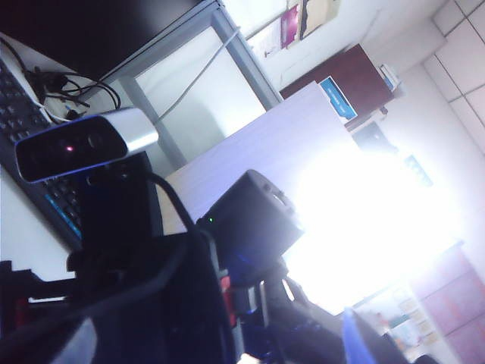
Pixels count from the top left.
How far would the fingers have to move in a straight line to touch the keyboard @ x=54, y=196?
430 millimetres
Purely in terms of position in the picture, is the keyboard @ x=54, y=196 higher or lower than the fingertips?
higher
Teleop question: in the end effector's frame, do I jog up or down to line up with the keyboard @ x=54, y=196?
down
